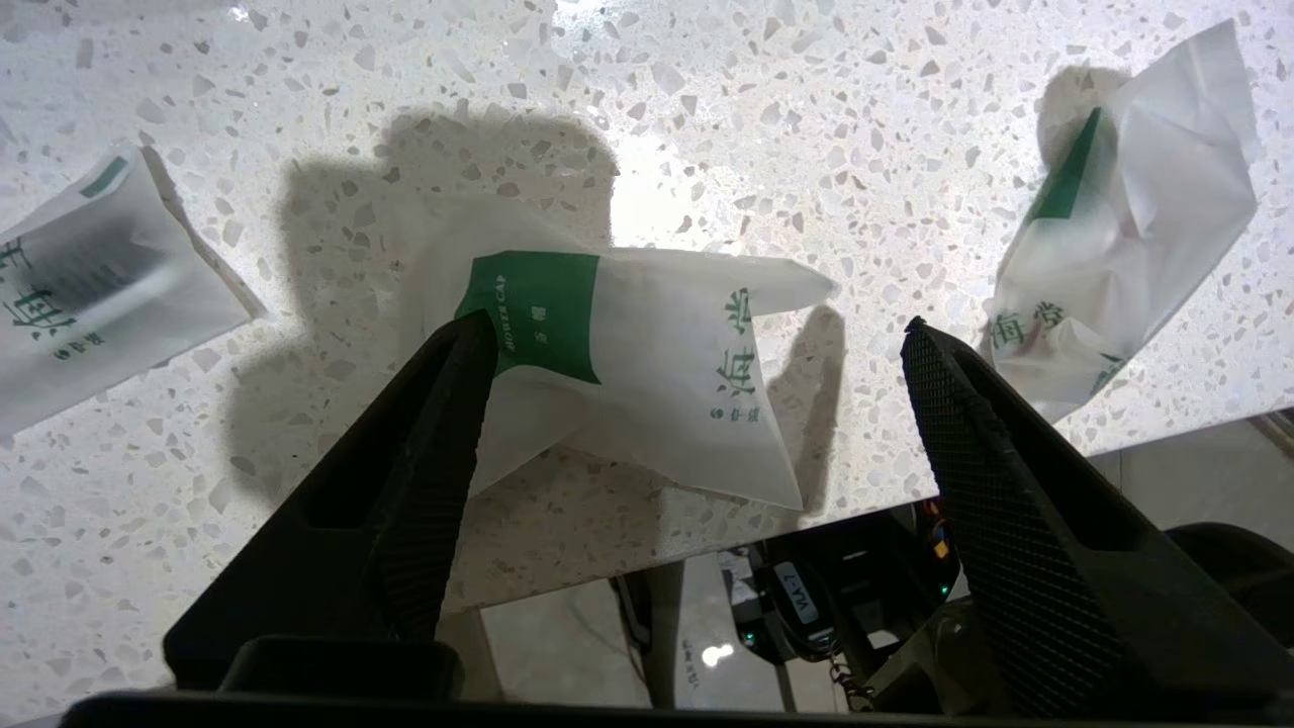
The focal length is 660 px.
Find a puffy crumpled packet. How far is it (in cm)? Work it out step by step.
Location: (1121, 212)
Edges: (1066, 158), (1205, 277)
Size in pixels = sqrt((1205 - 1066)^2 + (277 - 158)^2) = 183 px
True size ≈ 4.1 cm
Depth = focal length * true size / size in pixels = 660 * 4.1 / 183 = 14.8 cm
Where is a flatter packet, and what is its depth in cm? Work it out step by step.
Location: (91, 283)
Edges: (40, 208), (126, 379)
Size in pixels = sqrt((126 - 40)^2 + (379 - 208)^2) = 191 px
True size ≈ 3.4 cm
Depth = focal length * true size / size in pixels = 660 * 3.4 / 191 = 11.7 cm
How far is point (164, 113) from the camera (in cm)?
12.9
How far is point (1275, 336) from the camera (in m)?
0.177
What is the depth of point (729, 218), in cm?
15.0
